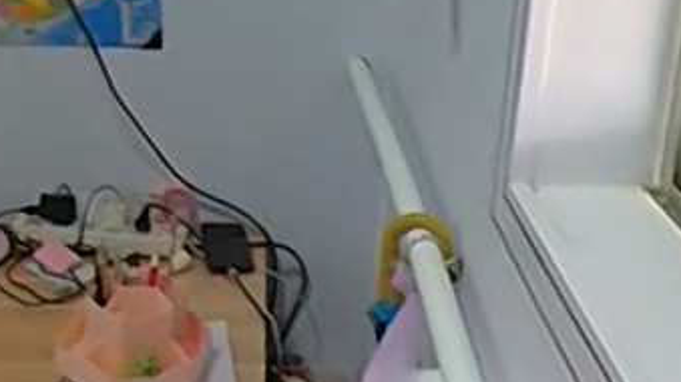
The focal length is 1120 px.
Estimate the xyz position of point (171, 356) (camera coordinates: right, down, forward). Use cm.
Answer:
(-20.9, 20.6, 138.7)

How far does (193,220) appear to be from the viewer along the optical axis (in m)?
1.780

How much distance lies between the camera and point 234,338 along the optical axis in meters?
1.565

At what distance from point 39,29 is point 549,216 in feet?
3.406

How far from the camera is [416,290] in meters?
1.181

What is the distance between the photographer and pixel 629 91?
957 millimetres

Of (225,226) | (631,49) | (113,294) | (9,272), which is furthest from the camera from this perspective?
(225,226)

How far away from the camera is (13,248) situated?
1771 mm

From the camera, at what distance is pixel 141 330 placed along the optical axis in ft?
4.512

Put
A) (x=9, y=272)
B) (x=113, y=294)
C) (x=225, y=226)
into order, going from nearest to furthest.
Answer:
(x=113, y=294) → (x=9, y=272) → (x=225, y=226)

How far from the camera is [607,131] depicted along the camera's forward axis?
96.8 centimetres

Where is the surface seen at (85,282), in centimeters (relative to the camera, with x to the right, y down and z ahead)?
(-38.8, 13.9, 169.4)

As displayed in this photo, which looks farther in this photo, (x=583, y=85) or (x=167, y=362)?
(x=167, y=362)

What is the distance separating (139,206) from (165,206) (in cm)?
5.5

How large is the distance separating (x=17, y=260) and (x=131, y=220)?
0.189 metres

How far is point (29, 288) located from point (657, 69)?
1.068 m

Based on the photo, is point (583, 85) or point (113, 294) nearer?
point (583, 85)

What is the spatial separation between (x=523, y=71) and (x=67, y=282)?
94.1cm

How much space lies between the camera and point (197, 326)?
1.443 metres

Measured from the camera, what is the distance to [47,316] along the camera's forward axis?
160.1 cm

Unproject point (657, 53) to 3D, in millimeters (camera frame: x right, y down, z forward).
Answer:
(265, -115, 948)

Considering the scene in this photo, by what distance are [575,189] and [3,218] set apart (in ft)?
3.615

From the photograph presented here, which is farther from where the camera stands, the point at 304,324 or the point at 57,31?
the point at 304,324
